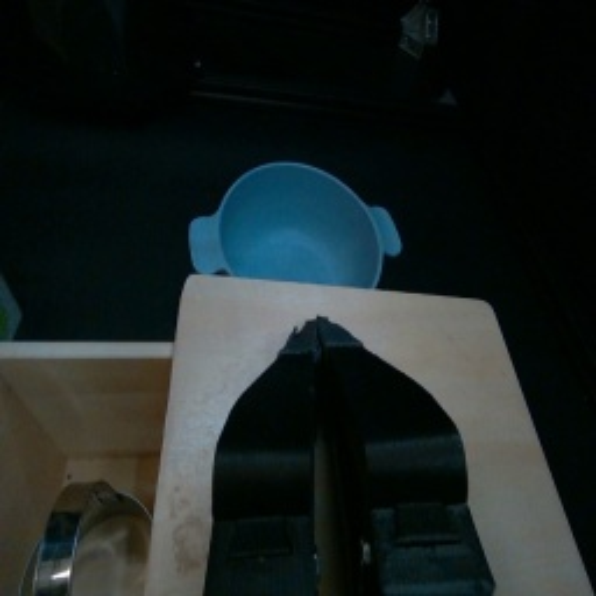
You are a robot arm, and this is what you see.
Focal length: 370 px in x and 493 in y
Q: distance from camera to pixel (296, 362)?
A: 107 millimeters
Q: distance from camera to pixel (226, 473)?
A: 70 millimeters
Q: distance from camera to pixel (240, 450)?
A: 72 millimeters
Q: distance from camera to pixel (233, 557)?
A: 66 millimeters
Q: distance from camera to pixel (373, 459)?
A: 72 millimeters
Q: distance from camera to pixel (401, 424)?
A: 77 millimeters
